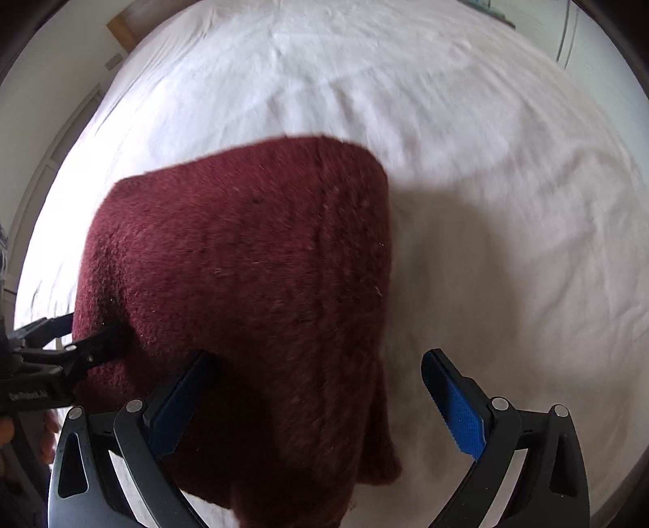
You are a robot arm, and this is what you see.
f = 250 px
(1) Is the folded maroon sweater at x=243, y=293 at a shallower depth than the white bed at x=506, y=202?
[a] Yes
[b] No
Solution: a
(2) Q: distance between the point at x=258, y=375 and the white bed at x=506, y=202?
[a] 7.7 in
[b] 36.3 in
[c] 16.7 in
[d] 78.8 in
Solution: a
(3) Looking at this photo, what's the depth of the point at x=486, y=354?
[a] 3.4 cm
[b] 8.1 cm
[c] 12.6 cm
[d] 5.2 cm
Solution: c
